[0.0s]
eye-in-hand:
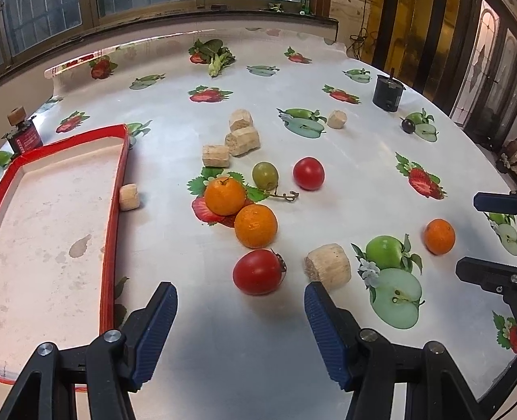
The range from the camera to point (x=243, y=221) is 19.0 cm.
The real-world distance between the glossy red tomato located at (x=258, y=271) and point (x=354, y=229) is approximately 11.4 cm.
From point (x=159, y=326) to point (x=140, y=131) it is 31.0 cm.
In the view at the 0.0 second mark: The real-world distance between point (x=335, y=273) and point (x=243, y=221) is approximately 7.8 cm.
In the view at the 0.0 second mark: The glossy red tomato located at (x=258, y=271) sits 16.1 cm from the camera.
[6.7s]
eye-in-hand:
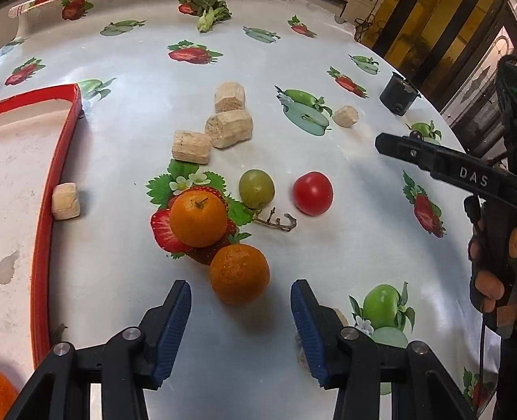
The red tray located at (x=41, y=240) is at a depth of 10.0 cm.
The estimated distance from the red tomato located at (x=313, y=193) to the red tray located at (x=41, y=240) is 18.3 cm.
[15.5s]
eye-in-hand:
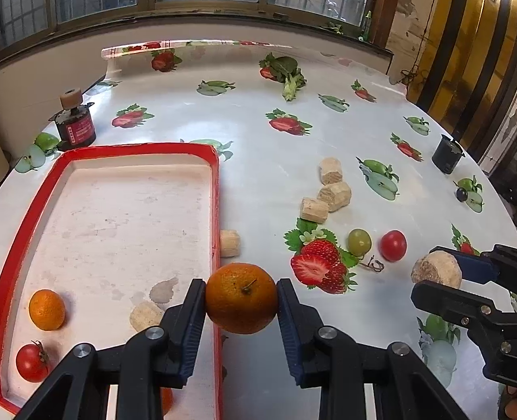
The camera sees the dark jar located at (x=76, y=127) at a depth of 27.0 cm.
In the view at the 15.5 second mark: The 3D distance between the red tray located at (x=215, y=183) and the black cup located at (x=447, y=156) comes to 47.3 cm.
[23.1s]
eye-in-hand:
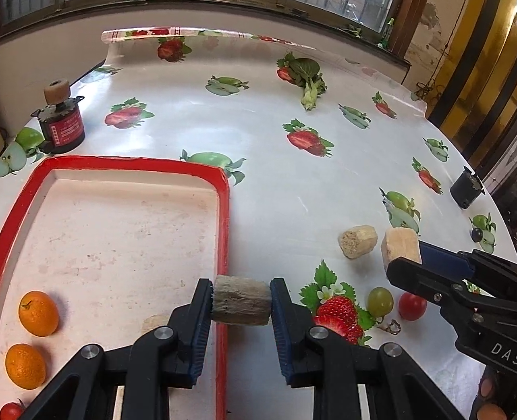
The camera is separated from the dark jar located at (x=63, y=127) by 21.8 cm.
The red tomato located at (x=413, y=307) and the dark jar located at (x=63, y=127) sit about 43.0 cm from each other.
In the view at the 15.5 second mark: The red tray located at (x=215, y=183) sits 24.6 cm from the camera.
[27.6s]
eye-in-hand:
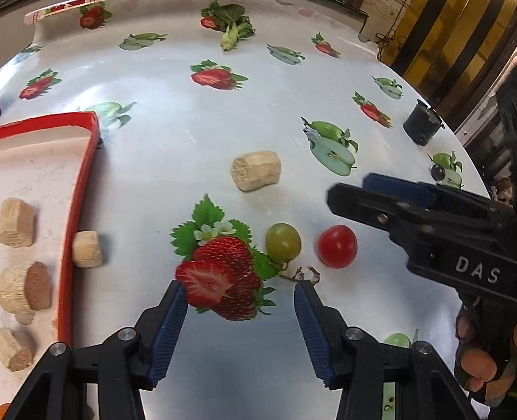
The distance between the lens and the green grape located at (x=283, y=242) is 16.7 cm.
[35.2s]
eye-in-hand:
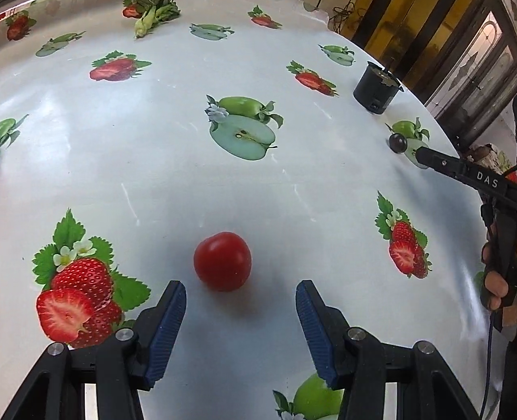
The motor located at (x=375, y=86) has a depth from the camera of 30.0 cm.
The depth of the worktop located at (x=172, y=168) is 17.4 cm.
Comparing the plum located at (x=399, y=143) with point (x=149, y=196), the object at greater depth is the plum located at (x=399, y=143).
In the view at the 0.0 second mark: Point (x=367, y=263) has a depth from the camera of 20.0 cm.
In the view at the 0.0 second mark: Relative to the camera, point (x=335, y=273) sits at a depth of 16.1 cm.
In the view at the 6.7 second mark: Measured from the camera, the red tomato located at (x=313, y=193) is 17.9 cm away.
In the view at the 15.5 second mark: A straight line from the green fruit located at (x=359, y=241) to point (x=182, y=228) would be 17.5 cm long.
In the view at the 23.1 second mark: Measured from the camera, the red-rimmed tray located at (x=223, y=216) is 20.4 cm away.
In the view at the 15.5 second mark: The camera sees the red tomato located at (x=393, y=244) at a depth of 23.4 cm.
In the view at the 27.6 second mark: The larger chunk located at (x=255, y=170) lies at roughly 19.0 cm from the camera.
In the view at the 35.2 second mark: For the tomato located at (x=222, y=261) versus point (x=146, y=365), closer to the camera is point (x=146, y=365).
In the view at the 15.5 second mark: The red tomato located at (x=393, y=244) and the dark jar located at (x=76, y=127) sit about 43.2 cm from each other.
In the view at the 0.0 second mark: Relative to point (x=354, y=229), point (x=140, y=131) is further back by 9.2 cm.
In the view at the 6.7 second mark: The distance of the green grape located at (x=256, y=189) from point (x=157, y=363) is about 12.8 cm.
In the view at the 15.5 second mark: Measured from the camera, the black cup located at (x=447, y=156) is 39.7 cm away.
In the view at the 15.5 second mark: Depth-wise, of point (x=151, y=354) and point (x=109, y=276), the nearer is point (x=151, y=354).
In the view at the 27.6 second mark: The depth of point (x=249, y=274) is 16.9 cm.
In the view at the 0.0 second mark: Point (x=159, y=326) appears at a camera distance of 8.6 cm.
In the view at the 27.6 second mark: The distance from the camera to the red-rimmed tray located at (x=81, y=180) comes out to 14.1 cm.
